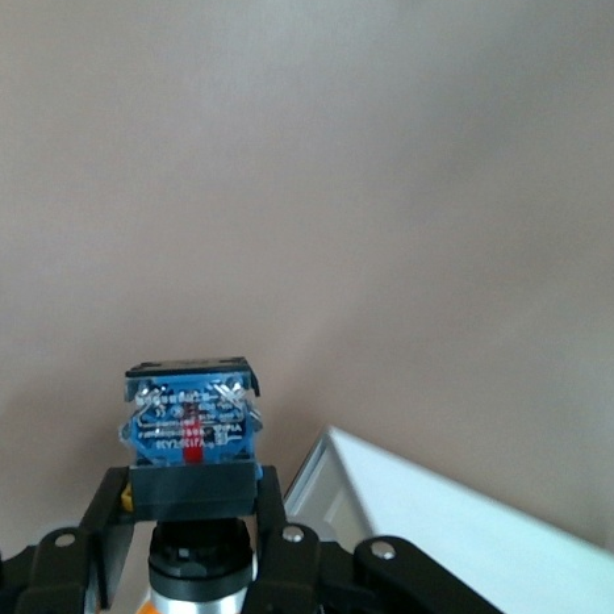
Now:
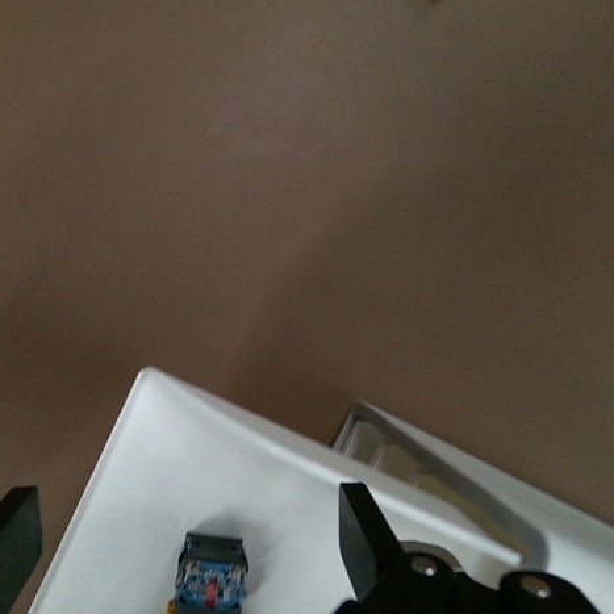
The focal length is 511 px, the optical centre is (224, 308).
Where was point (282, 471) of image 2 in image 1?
hidden
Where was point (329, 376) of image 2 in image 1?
[298, 407]
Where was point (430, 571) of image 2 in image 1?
on the gripper
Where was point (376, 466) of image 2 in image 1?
[332, 520]
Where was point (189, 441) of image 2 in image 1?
hidden
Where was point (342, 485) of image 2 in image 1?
on the gripper
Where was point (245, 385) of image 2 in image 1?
hidden
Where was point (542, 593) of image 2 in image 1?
on the gripper
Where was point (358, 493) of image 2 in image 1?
on the gripper
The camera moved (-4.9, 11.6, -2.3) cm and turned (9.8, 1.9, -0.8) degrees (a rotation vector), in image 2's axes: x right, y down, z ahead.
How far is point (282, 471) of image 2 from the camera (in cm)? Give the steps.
In image 1: hidden, so can't triangulate
Depth by eye ≈ 26.6 cm
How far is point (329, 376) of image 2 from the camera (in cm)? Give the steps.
In image 1: (298, 407)
Lens distortion: small
Corrected for the turn = (298, 407) rotated by (-9.8, -1.9, 0.8) degrees = (282, 502)
Parallax in y = 502 - 376 = 126 px
Pixels from centre = 502 - 308 = 194 px
Depth = (focal length · move down - pixels from centre · move ahead) / parallax = (511 · 11.6 - 194 · (-2.3)) / 126 = (5927.6 - (-446.2)) / 126 = 6373.8 / 126 = 50.6 cm
